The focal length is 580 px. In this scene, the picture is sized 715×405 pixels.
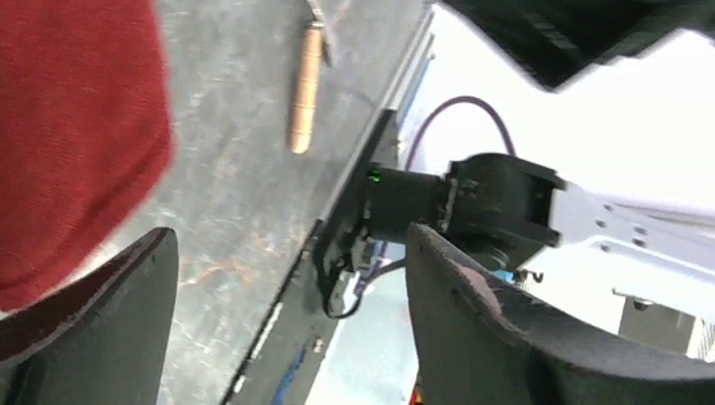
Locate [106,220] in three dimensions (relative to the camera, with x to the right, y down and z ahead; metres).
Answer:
(-0.074, 0.005, 0.163)

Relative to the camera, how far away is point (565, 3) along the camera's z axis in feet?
0.763

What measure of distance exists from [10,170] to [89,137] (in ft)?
0.084

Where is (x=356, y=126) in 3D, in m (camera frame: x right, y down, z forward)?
(-0.002, -0.064, 0.485)

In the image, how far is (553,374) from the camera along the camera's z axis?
0.068 metres

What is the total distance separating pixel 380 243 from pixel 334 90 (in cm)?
15.8

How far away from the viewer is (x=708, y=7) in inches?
8.32

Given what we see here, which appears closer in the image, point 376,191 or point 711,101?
point 376,191

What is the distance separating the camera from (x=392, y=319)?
28.95 inches

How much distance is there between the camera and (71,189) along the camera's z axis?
15.0 centimetres

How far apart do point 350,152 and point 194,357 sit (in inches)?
9.38

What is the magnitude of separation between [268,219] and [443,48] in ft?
1.582

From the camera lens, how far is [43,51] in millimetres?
137

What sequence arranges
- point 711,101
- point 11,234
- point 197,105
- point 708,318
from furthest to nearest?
1. point 711,101
2. point 708,318
3. point 197,105
4. point 11,234

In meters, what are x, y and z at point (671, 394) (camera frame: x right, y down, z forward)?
(0.024, 0.015, 0.048)

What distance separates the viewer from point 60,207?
147 mm

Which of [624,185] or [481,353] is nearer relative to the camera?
[481,353]

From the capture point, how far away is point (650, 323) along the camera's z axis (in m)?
1.051

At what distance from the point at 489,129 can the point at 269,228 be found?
1.696 feet

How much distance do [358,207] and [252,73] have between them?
0.205 meters

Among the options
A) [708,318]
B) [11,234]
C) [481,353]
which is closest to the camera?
[481,353]

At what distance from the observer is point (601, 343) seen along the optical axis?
8.0cm
